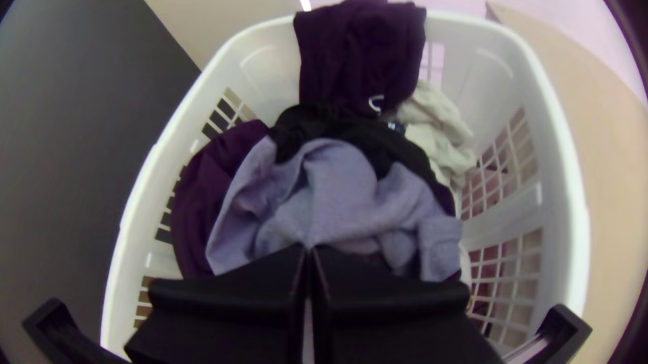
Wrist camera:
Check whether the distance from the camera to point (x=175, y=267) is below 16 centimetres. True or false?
False
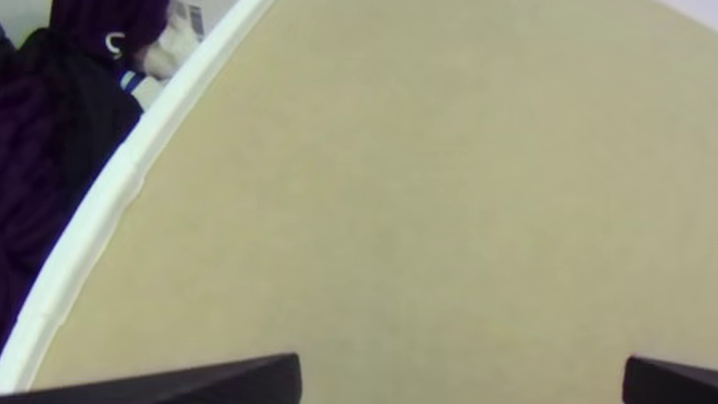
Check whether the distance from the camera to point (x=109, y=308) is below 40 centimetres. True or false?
True
